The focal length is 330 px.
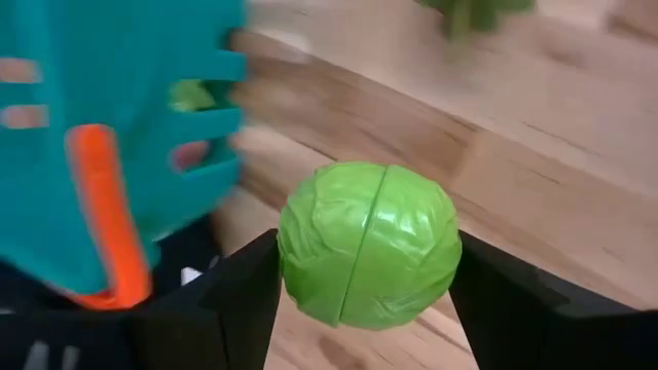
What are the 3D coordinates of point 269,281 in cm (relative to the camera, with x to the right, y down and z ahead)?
(-1.7, 2.5, 8.7)

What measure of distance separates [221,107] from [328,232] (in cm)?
12.2

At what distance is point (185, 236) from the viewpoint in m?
0.225

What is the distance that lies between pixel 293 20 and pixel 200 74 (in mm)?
56

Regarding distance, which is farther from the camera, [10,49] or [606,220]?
[10,49]

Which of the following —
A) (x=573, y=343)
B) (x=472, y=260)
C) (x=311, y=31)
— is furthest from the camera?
(x=311, y=31)

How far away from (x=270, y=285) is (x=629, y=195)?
131mm

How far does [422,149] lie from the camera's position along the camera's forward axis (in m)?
0.150

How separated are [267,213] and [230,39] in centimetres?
9.9

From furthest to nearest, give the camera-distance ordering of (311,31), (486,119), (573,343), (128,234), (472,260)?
(311,31) > (486,119) > (128,234) > (472,260) > (573,343)

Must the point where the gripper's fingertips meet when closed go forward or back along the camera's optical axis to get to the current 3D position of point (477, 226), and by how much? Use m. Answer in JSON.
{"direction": "forward", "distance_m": 0.039}

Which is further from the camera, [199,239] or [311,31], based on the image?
[199,239]

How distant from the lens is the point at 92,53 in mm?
93

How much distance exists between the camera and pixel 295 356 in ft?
0.716

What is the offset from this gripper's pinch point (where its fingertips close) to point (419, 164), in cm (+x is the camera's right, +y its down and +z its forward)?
(2.8, -2.8, 4.3)

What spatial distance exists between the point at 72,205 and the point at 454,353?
0.573 feet

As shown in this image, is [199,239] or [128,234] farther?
[199,239]

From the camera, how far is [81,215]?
0.104 meters

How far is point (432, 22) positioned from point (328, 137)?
0.069 metres

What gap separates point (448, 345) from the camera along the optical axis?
168mm

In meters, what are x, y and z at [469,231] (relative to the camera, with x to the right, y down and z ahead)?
(0.060, 0.021, 0.150)

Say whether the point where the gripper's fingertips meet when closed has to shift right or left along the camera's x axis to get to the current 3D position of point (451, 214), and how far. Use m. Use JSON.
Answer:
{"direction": "right", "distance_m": 0.021}

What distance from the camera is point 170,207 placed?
0.141 m

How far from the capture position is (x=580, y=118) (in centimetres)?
12.2

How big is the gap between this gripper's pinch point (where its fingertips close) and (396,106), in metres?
0.071

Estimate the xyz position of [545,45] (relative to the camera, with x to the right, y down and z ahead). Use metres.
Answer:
(0.077, -0.052, 0.122)

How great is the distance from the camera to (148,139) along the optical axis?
0.392ft
